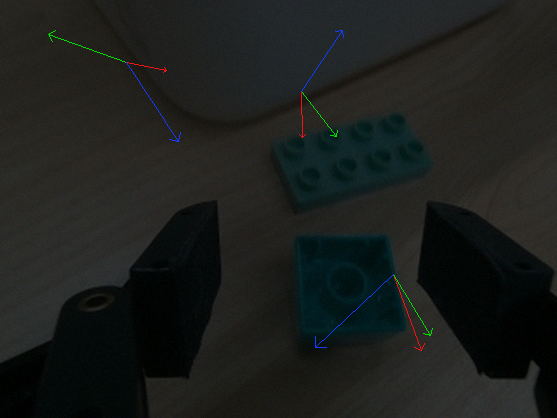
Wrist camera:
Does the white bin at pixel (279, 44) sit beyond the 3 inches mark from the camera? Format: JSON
{"estimate": true}
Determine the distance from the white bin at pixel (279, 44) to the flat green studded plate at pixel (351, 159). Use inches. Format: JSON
{"estimate_in": 2.0}
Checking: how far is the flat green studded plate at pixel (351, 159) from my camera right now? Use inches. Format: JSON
{"estimate_in": 6.1}
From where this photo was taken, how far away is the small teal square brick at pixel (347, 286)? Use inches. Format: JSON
{"estimate_in": 4.8}
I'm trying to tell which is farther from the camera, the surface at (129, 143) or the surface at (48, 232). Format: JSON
{"estimate": "surface at (129, 143)"}
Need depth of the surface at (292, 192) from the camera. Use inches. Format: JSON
{"estimate_in": 5.9}
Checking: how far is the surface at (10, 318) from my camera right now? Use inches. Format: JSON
{"estimate_in": 5.0}
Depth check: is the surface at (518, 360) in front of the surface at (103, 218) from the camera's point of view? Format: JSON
{"estimate": true}
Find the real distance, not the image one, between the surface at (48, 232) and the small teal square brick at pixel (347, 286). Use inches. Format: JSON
{"estimate_in": 4.4}
